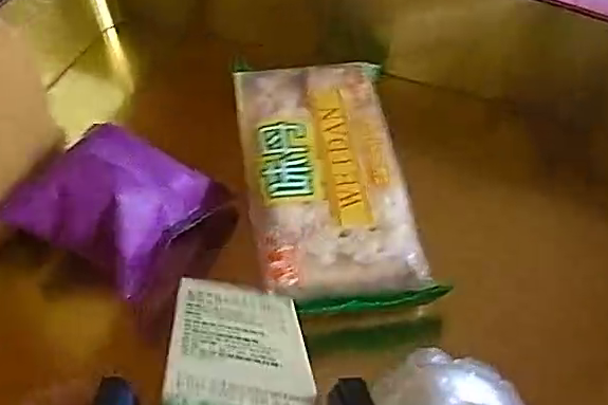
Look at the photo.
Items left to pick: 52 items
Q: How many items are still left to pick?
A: 52 items
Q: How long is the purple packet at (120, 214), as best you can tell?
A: about 6.2 cm
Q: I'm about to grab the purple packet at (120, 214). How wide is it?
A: about 4.3 cm
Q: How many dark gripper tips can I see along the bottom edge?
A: Two
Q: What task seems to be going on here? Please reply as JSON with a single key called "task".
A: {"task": "picking up or sorting packaged items on a shiny gold surface"}
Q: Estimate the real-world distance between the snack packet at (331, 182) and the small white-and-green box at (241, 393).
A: about 10.4 cm
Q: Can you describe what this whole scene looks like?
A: A few packaged items sit on a shiny gold-brown surface, including a clear packet with green ends, a purple packet and a pale box covered in printed text. Something shiny and whitish pokes in at the bottom right, and two dark tips show at the bottom edge.
